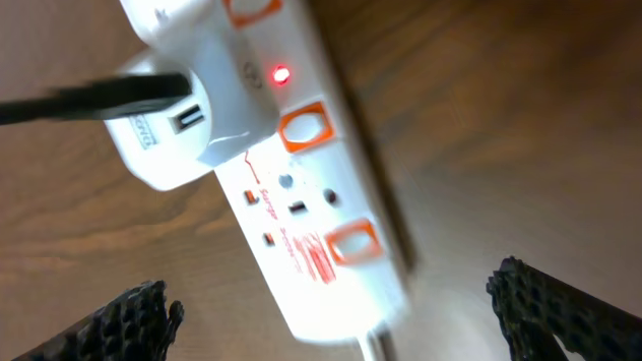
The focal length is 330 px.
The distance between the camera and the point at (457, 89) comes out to fourteen centimetres.
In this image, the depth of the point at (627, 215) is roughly thirteen centimetres.
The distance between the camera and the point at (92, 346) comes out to seven centimetres.
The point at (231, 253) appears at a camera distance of twenty-one centimetres.
